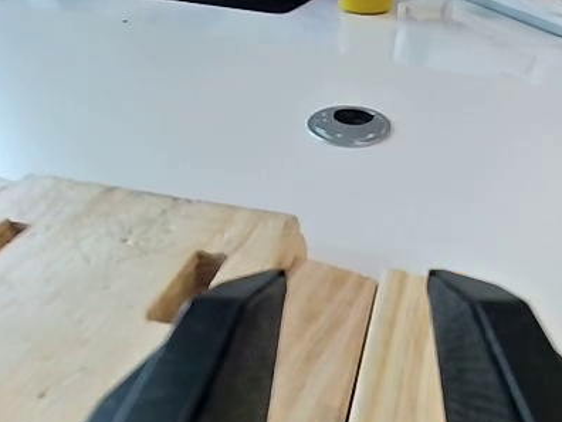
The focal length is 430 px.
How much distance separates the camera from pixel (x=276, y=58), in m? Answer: 0.428
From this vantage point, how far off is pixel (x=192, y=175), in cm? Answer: 26.5
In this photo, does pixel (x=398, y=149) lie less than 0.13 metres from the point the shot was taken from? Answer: No
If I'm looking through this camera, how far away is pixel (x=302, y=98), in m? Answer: 0.350
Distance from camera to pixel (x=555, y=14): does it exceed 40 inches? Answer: No
